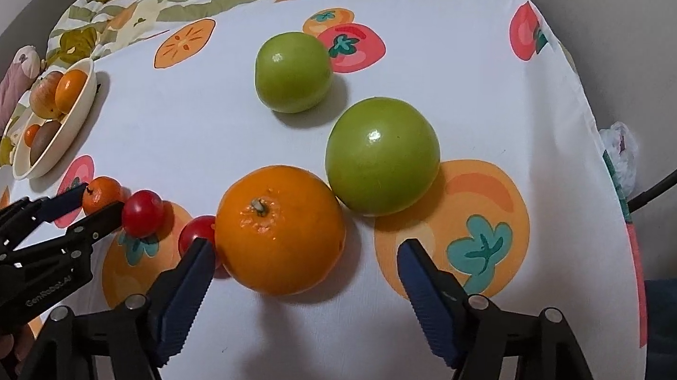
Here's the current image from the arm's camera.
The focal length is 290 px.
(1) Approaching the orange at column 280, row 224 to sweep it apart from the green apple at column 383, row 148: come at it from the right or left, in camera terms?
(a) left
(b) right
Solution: b
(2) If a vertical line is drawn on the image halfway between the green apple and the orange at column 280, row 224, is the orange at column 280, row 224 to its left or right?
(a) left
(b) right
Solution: a
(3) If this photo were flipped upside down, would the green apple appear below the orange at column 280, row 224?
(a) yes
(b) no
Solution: a
